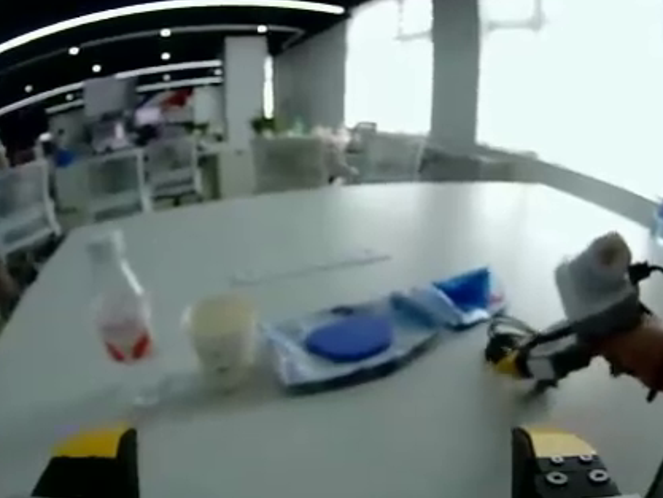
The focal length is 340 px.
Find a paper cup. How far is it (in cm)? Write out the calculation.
Pixel: (221, 320)
Endpoints: (211, 296), (243, 379)
Size in pixels = √((243 − 211)² + (379 − 296)²) = 89 px
Real size ≈ 9.0 cm
Distance from the camera = focal length × real size / size in pixels = 340 × 9.0 / 89 = 34.4 cm
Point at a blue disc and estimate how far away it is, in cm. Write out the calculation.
Pixel: (356, 338)
Endpoints: (306, 338), (391, 338)
Size in pixels = 391 − 306 = 85 px
Real size ≈ 10.0 cm
Distance from the camera = focal length × real size / size in pixels = 340 × 10.0 / 85 = 40.0 cm
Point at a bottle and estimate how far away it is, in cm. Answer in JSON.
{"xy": [123, 314], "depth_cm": 25.2}
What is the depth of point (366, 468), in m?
0.250
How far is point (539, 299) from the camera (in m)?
0.494
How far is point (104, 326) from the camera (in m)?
0.248
